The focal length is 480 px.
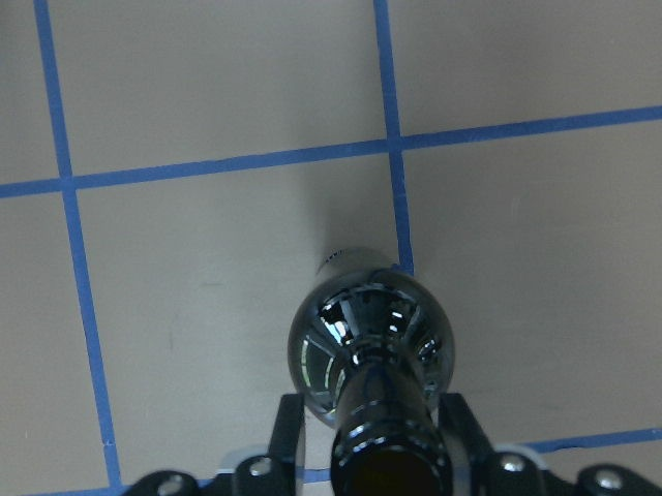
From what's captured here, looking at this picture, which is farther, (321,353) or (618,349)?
(618,349)

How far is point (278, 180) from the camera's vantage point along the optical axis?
0.348m

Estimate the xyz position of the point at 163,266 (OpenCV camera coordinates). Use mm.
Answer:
(-127, 14, 354)

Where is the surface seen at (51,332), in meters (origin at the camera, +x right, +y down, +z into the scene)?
(-0.214, 0.064, 0.359)

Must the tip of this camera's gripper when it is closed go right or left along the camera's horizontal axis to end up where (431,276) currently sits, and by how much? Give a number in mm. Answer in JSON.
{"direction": "right", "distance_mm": 59}

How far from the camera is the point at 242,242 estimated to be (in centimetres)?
35.2

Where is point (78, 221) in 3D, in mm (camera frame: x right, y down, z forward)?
(-189, -19, 351)

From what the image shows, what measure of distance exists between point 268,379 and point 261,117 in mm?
194

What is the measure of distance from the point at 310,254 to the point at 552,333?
0.190 metres

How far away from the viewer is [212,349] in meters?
0.359

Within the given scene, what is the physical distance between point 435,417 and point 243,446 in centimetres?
16.3

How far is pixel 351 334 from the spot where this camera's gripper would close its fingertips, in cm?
3.2

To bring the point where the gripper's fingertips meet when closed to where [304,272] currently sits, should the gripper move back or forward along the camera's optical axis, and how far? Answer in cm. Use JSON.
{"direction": "forward", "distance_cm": 19.3}

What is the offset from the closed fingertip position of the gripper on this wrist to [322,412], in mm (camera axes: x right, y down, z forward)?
(-17, 5, 22)

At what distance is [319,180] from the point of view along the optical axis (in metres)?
0.348

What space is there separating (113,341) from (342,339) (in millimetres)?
250

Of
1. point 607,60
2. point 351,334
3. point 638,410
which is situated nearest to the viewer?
point 351,334

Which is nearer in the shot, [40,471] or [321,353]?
[321,353]

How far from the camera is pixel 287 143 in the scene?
0.345m

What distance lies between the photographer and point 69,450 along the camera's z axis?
367 mm

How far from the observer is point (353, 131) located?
344 mm

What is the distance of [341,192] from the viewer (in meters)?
0.348

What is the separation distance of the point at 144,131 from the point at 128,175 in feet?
0.110

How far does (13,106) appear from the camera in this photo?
0.344 meters

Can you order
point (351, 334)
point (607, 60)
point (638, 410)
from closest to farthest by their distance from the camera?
point (351, 334)
point (607, 60)
point (638, 410)

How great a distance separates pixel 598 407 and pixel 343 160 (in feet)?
0.879

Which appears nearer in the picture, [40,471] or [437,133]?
[437,133]
